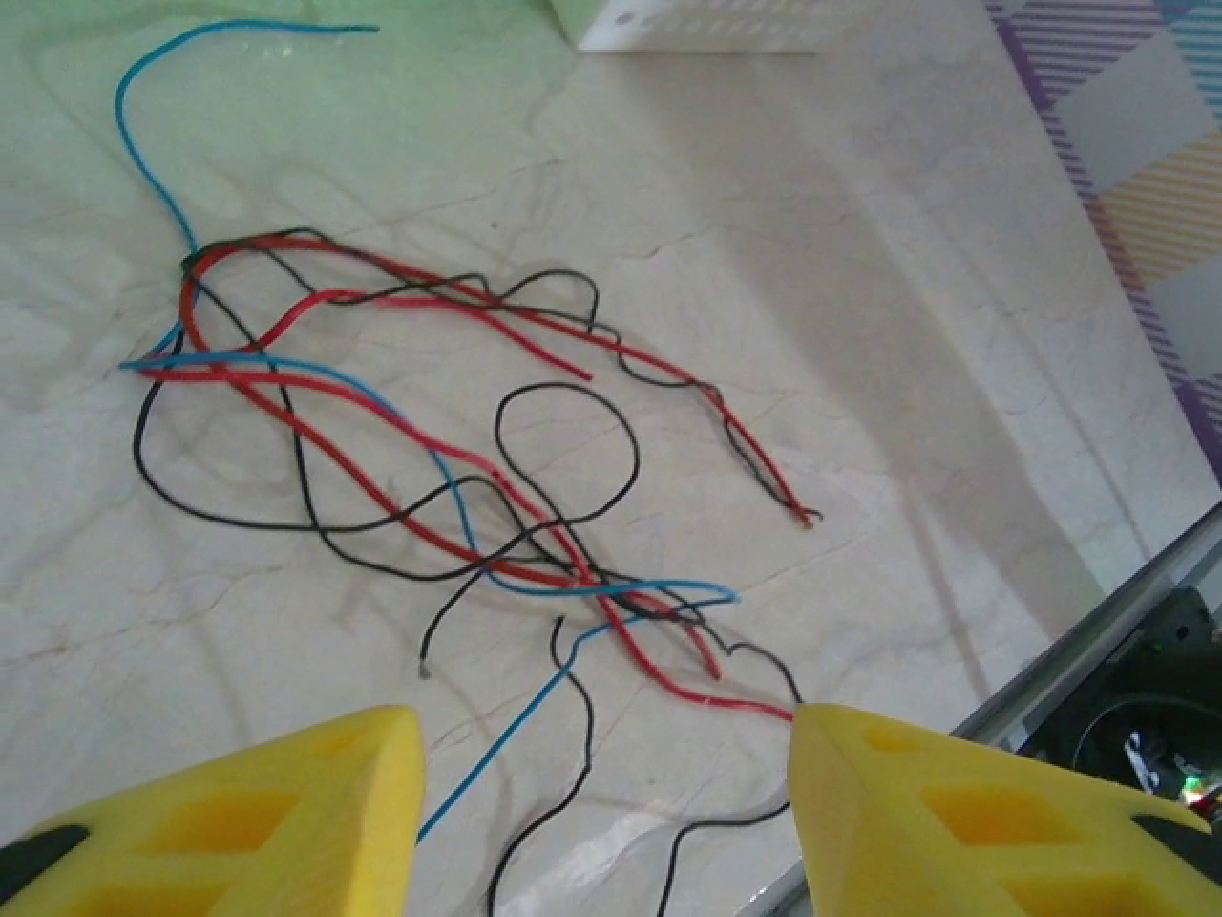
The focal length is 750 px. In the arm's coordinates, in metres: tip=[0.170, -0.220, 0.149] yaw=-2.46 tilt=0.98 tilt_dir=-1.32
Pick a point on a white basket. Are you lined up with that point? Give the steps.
White basket: at (795, 33)
Going straight down, the gripper lands at: (340, 761)
Offset right in the picture ≈ 0.179 m
Offset up in the picture ≈ 0.353 m
Picture right, in the arm's axes = (cos(yaw), sin(yaw)) = (cos(-2.46), sin(-2.46)) = (-0.777, -0.630)
Picture up, in the arm's axes = (-sin(yaw), cos(yaw)) = (0.630, -0.777)
Move = offset right × picture right + offset up × picture up = 0.179 × (-0.777, -0.630) + 0.353 × (0.630, -0.777) = (0.083, -0.387) m
Target = tip + move = (0.170, -0.220) + (0.083, -0.387) = (0.253, -0.607) m
Length of the move = √(0.083² + (-0.387)²) = 0.396 m
Lined up (within 0.02 m)? 0.396 ≥ 0.02, so no
